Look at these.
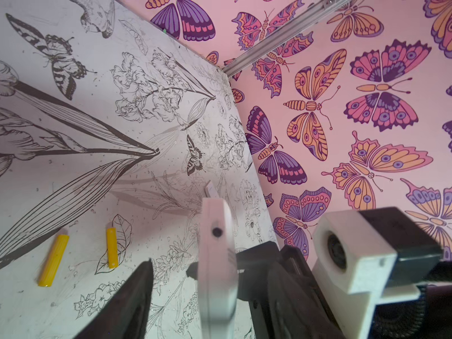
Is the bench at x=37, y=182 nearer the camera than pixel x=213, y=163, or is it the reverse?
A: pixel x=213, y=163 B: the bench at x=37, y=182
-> B
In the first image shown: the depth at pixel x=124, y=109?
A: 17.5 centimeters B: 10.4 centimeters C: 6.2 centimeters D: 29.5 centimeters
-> D
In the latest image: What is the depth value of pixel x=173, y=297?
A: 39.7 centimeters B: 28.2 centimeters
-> B
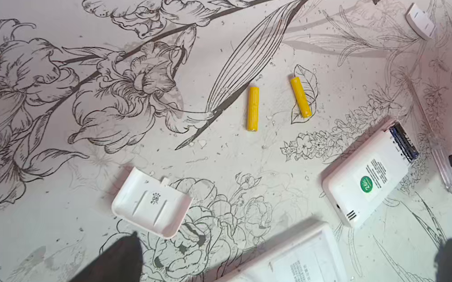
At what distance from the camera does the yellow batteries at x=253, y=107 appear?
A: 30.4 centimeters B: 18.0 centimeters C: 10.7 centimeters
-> A
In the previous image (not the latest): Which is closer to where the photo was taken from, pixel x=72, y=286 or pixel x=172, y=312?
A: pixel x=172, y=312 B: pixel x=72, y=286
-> B
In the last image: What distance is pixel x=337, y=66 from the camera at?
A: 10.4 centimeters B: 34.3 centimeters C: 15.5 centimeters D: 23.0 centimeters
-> B
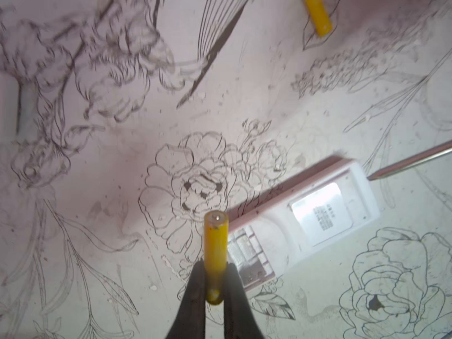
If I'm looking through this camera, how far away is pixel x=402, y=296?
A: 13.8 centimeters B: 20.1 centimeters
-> B
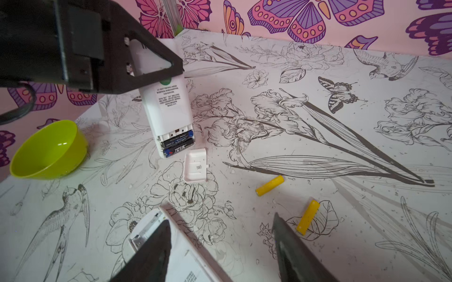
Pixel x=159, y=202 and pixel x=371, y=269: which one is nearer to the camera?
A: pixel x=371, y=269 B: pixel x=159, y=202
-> A
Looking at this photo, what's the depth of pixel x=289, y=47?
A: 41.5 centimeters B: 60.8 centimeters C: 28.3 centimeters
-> A
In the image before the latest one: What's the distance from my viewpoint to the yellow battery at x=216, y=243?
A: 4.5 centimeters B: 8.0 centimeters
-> B
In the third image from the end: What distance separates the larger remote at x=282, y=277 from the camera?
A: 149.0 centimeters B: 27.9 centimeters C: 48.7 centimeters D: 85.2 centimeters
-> B
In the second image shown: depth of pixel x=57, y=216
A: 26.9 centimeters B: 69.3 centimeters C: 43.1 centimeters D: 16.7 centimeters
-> A
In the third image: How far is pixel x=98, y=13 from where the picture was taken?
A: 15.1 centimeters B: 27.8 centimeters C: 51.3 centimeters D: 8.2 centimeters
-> A
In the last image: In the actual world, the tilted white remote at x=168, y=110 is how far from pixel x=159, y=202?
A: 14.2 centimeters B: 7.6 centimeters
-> A
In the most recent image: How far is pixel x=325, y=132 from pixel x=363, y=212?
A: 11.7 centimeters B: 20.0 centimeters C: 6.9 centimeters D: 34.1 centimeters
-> A
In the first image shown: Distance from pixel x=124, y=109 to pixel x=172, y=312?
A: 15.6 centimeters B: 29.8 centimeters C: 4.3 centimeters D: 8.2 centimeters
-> B
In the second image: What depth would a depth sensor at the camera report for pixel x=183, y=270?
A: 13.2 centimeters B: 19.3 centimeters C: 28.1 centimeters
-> C
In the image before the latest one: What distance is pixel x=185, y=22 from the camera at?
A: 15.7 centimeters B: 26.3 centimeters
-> A
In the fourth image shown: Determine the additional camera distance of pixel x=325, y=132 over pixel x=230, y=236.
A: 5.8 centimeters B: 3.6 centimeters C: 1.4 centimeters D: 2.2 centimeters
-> A
